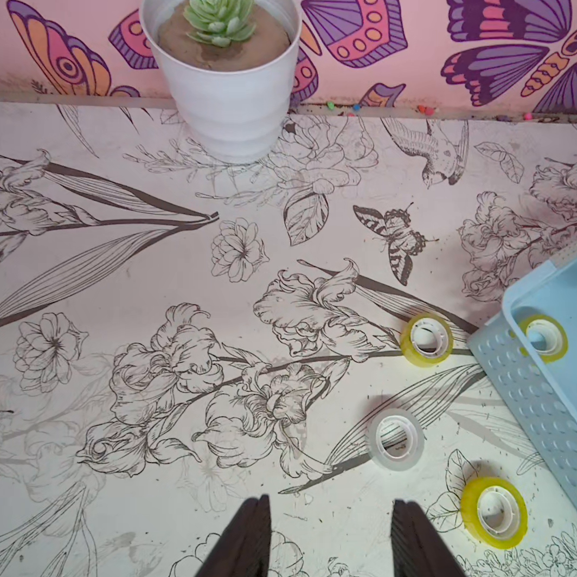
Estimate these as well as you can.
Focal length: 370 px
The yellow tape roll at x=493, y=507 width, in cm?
5.2 cm
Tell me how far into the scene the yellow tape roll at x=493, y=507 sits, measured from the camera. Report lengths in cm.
30.9 cm
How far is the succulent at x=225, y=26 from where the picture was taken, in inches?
11.6 in
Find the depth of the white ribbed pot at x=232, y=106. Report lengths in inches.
12.0 in
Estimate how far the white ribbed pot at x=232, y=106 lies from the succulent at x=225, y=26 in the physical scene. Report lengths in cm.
5.6 cm
